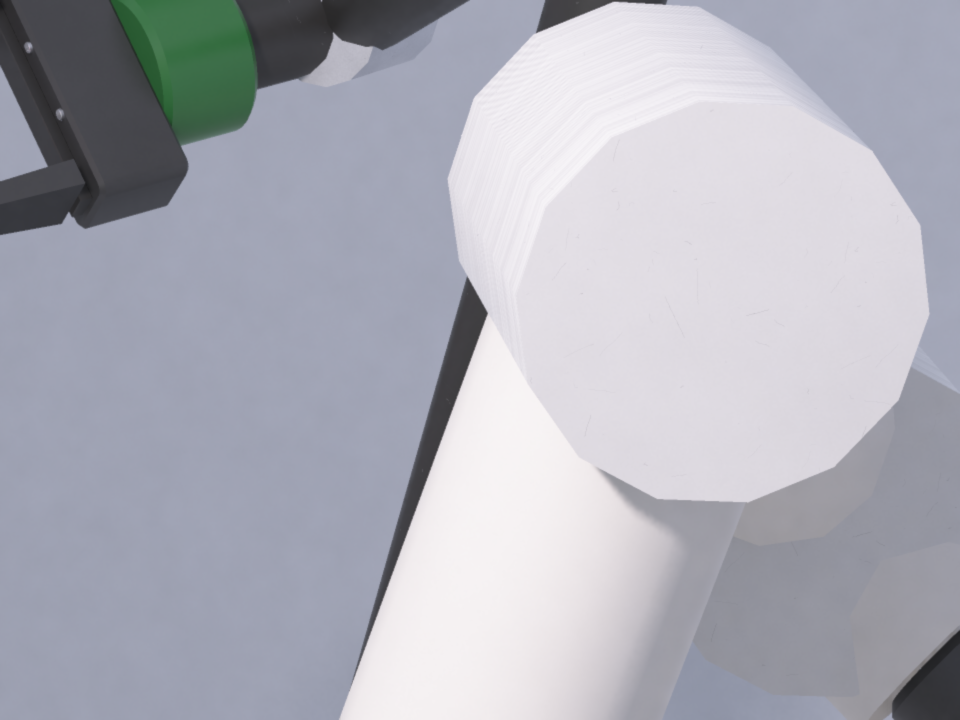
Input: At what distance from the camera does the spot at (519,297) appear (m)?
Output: 1.01 m
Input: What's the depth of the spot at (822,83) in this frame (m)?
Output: 3.55 m
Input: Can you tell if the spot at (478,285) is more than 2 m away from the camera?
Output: no
